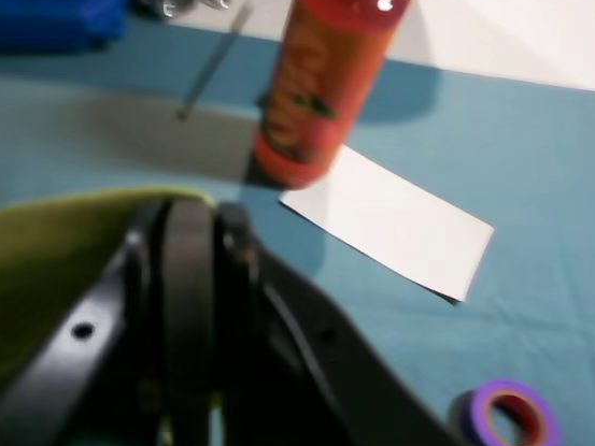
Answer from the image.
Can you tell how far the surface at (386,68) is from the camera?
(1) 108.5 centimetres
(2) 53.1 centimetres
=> (2) 53.1 centimetres
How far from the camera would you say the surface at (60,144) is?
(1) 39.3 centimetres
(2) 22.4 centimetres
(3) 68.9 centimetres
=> (1) 39.3 centimetres
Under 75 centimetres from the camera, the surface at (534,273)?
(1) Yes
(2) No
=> (1) Yes
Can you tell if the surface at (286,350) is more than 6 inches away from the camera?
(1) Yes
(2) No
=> (2) No
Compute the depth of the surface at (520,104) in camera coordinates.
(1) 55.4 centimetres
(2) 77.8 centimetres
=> (1) 55.4 centimetres
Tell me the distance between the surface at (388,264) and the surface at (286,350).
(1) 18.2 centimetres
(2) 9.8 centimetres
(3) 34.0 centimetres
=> (3) 34.0 centimetres
